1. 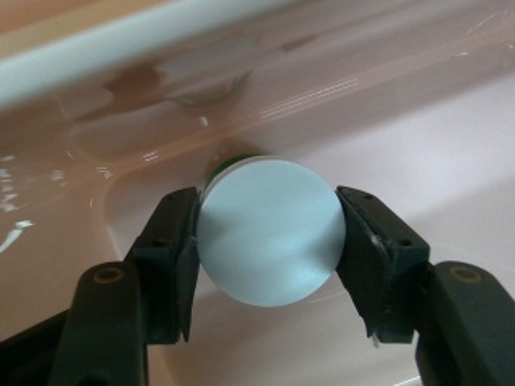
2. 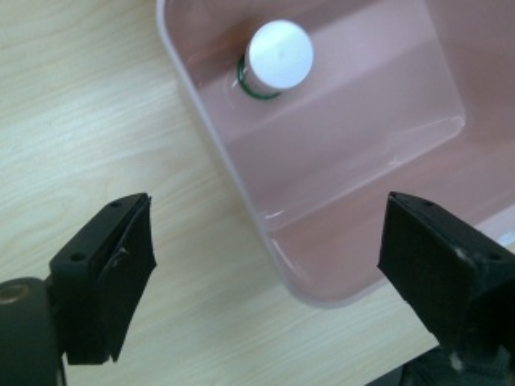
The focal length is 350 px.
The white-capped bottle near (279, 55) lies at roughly 0.211 m from the camera.
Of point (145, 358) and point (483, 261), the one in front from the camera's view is point (483, 261).
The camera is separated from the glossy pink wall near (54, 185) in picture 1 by 0.142 m.
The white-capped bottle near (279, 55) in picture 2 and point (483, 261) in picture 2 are 0.174 m apart.
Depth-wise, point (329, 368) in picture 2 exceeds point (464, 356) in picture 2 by 0.230 m.
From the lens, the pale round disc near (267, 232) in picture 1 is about 0.089 m away.
